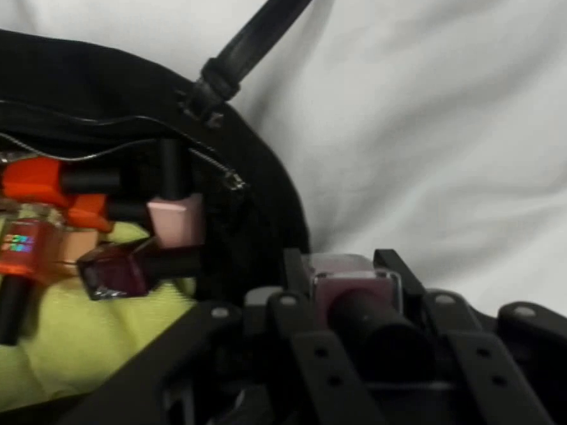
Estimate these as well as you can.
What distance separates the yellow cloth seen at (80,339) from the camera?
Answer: 26.3 cm.
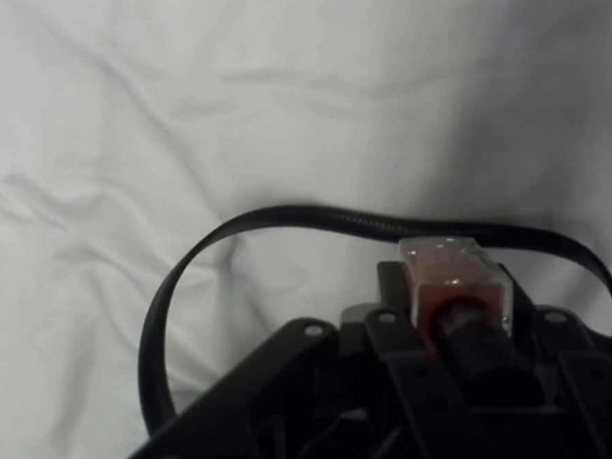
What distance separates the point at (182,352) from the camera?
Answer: 32.7 cm.
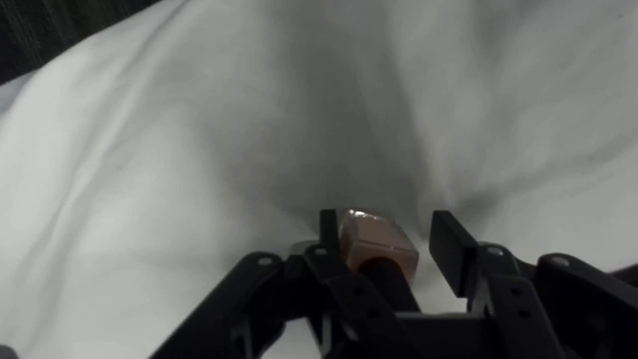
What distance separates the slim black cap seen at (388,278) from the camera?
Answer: 12.9 cm.
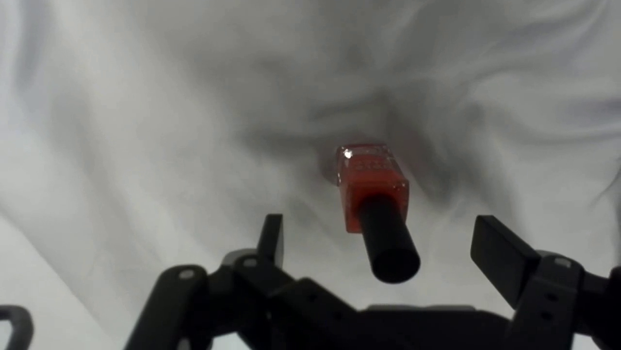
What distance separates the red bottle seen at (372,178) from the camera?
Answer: 14.8 cm.
